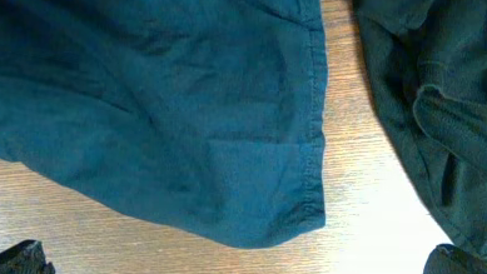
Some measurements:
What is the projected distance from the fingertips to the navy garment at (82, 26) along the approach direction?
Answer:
about 8.5 inches
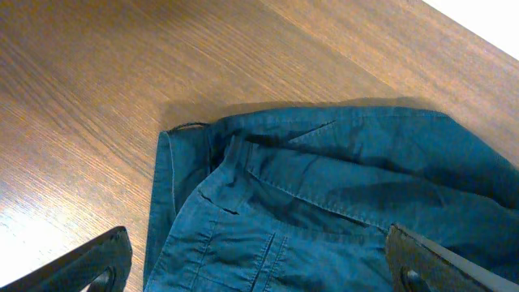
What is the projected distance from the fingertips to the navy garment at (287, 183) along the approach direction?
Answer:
about 7.4 inches
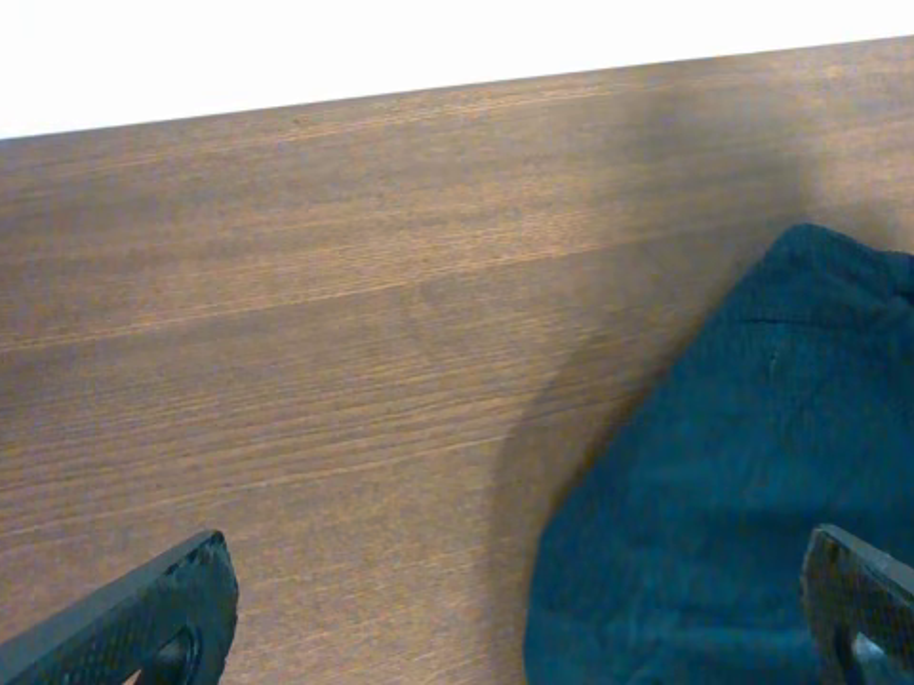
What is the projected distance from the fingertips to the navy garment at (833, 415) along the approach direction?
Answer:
about 8.6 inches
